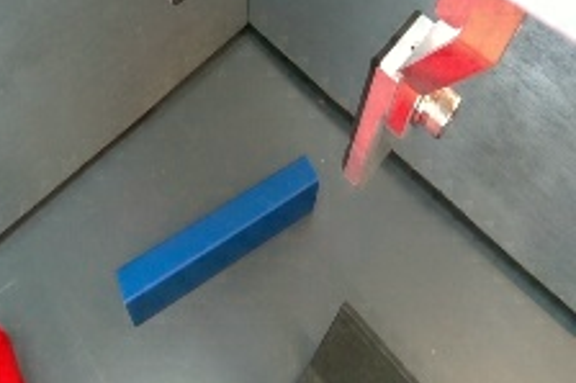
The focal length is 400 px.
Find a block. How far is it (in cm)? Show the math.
Position in the image: (168, 273)
Edges: (125, 299), (314, 176)
Span in the image = √((314 - 125)² + (299 - 176)²) = 225 px
Real span ≈ 14.6 cm
Distance from the camera = focal length × real span / span in the image = 400 × 14.6 / 225 = 26.0 cm
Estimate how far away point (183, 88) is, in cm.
38.0
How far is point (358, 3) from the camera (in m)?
0.35
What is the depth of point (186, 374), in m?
0.27
